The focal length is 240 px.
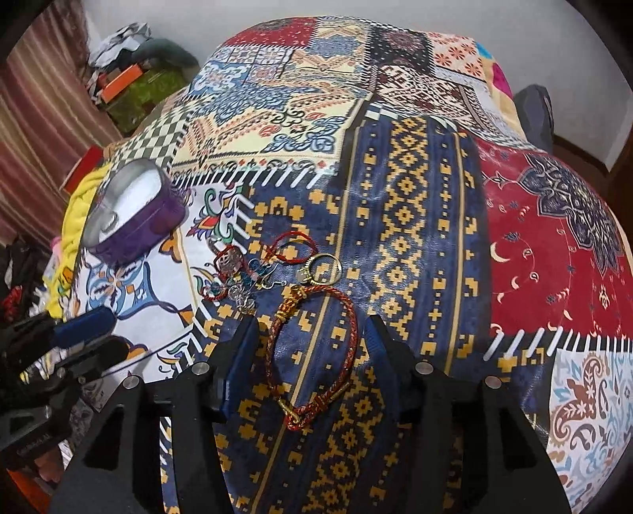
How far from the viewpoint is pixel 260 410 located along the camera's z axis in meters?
0.107

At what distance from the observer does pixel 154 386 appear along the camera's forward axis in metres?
0.066

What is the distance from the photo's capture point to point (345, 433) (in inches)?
3.65

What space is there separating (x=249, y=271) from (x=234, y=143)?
0.103 metres

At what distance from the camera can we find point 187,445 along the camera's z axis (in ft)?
0.140

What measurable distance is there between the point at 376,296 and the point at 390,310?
1.1cm

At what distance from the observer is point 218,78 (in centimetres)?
39.7

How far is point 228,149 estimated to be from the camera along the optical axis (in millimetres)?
168

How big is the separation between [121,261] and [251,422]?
0.162 m

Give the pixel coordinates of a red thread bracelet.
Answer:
[290,245]

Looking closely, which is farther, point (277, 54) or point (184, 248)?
point (277, 54)

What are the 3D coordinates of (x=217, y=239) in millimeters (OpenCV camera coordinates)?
(-63, -15, 162)

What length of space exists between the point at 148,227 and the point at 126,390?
0.445 ft

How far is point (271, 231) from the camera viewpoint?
0.503ft

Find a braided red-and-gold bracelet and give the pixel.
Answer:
(312,351)

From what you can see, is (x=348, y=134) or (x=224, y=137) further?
(x=224, y=137)

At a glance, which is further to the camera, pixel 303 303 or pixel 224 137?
pixel 224 137

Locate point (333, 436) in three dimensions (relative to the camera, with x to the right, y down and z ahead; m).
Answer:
(0.012, 0.084, 0.095)

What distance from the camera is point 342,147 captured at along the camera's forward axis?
14.1 centimetres

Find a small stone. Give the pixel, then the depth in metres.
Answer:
(323, 268), 0.141 metres
